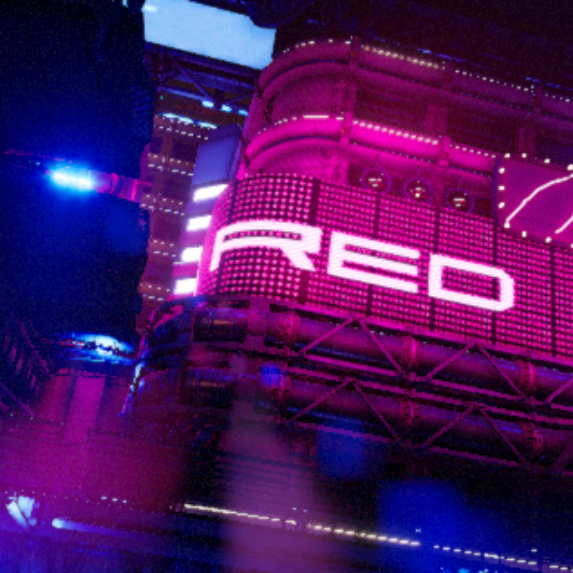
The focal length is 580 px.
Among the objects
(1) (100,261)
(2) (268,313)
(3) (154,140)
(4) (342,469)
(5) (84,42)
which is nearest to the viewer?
(5) (84,42)

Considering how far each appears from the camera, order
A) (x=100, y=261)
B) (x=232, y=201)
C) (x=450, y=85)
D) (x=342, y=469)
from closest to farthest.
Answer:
(x=100, y=261)
(x=342, y=469)
(x=232, y=201)
(x=450, y=85)

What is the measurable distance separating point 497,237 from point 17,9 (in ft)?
79.2

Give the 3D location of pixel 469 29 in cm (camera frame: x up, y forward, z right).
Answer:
(1704, 4193, 1197)

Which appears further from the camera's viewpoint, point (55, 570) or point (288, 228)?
point (288, 228)

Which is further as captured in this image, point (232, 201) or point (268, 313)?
point (232, 201)

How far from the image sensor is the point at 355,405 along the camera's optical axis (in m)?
21.4

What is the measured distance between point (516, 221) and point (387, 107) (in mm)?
8956

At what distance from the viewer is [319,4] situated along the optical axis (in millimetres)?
33888

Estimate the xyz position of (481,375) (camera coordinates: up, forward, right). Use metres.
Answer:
(-3.63, 23.74, 7.65)

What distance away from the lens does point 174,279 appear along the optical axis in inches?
1634

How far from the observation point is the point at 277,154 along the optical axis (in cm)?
3018

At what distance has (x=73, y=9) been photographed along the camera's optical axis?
7.96m

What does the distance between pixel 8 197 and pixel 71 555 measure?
7.52 m

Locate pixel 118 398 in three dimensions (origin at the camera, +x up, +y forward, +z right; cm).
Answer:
(-714, 3519, -1071)

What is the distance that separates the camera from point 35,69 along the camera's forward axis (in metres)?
9.12

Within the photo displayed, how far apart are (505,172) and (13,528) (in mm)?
26885

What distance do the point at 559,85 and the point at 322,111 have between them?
22115 millimetres

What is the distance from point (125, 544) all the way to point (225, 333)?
43.4 feet

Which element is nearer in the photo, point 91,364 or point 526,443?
point 526,443

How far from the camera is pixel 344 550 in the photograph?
406 inches

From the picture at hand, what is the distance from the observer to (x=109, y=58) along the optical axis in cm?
873

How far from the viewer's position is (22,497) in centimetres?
813
